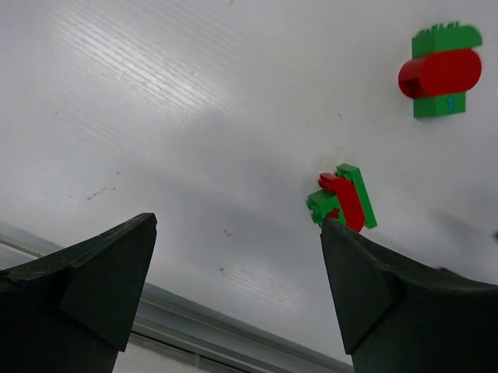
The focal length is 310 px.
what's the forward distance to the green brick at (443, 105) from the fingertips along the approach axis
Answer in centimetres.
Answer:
15.8
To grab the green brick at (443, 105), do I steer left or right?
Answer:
right
